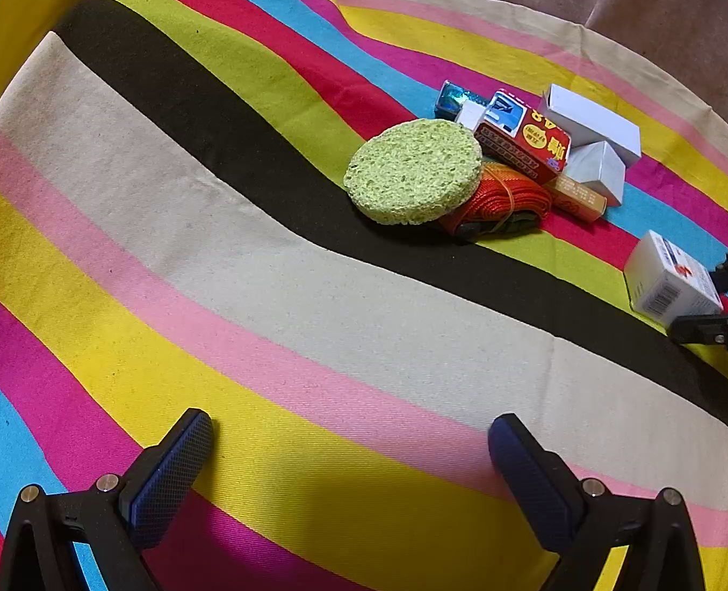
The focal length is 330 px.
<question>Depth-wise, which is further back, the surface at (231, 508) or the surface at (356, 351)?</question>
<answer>surface at (356, 351)</answer>
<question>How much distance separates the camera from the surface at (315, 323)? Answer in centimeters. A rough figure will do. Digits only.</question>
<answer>14</answer>
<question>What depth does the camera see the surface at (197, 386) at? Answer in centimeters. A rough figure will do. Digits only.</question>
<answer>11</answer>
